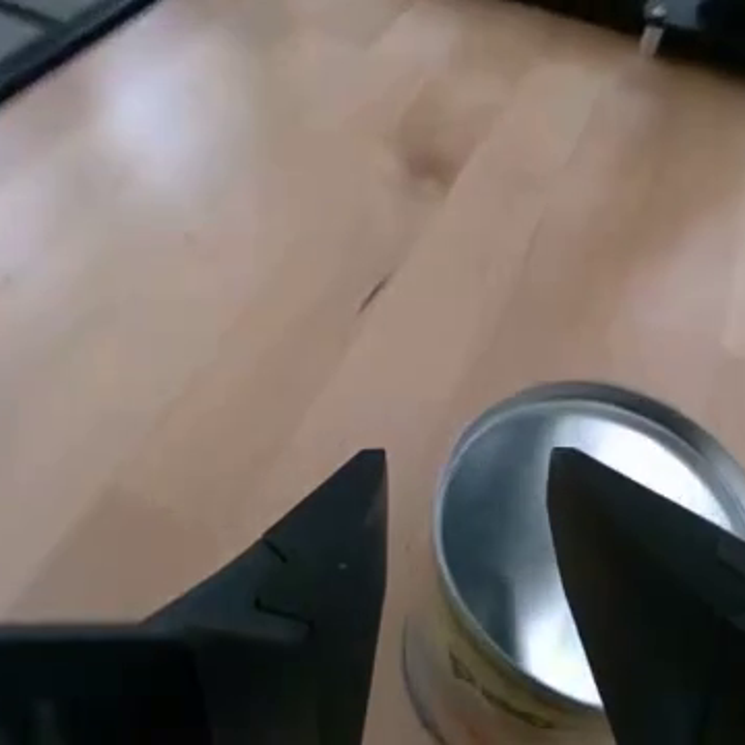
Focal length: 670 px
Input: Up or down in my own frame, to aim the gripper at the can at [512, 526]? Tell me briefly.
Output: Move the gripper down.
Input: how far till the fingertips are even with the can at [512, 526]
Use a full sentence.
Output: Along where the gripper points, the separation between its tips and the can at [512, 526] is 1.8 cm.
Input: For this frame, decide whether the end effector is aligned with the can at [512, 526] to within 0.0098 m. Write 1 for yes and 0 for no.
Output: 0
